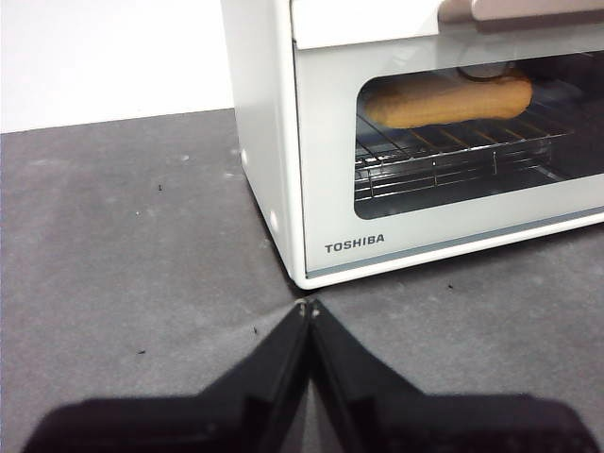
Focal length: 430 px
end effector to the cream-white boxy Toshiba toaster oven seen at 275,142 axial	5.3 inches
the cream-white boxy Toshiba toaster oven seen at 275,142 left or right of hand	Left
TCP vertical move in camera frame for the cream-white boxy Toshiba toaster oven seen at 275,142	Up
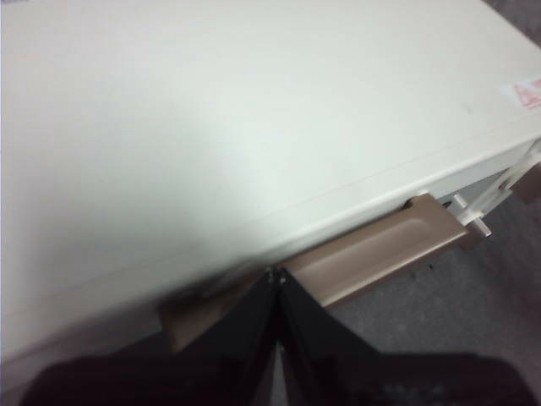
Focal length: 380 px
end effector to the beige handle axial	1.6 inches
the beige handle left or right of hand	Right
